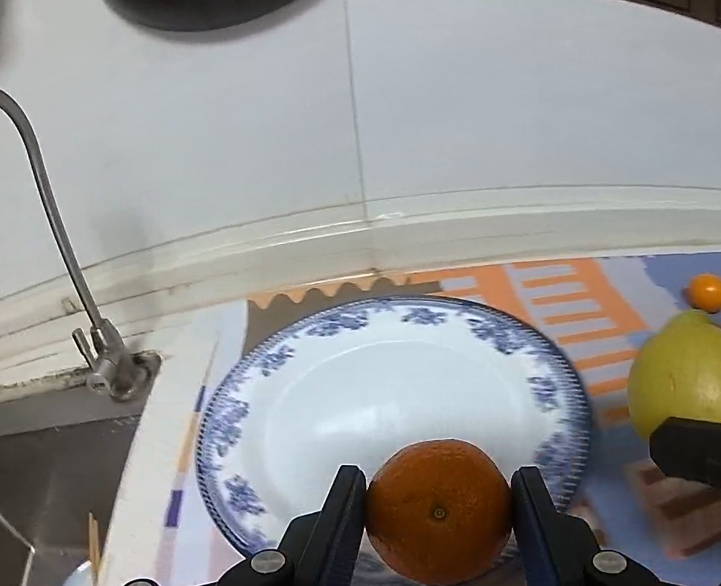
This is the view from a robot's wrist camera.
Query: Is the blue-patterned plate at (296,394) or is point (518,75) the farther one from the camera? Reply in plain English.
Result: Out of the blue-patterned plate at (296,394) and point (518,75), the one further from the camera is point (518,75).
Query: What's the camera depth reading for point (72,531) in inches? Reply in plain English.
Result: Point (72,531) is at a depth of 8.4 inches.
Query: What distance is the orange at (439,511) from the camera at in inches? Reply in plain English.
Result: The estimated depth of the orange at (439,511) from the camera is 3.7 inches.
